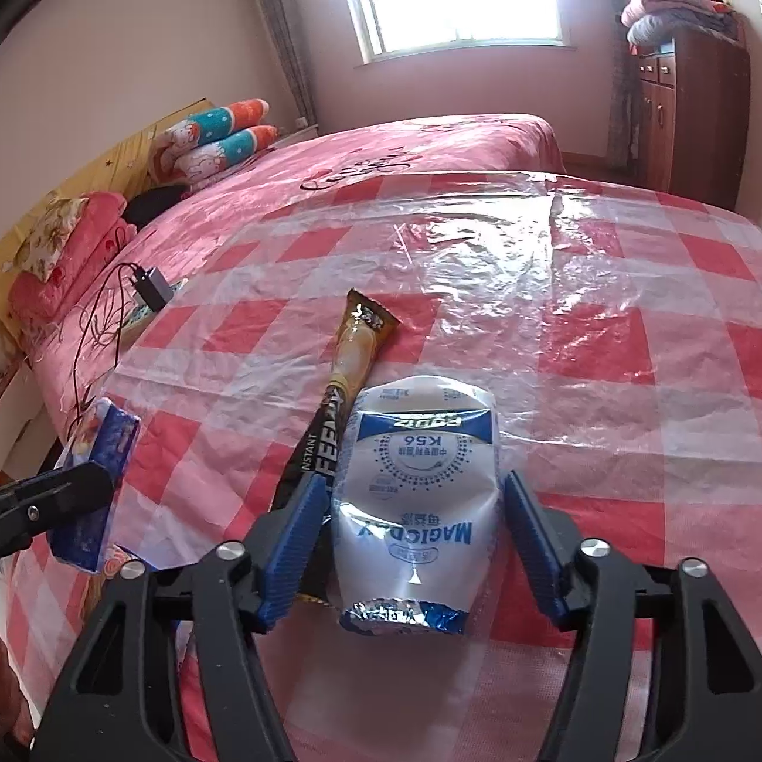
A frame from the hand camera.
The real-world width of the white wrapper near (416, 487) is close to 5.2 cm.
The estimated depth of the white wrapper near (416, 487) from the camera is 10.6 cm.
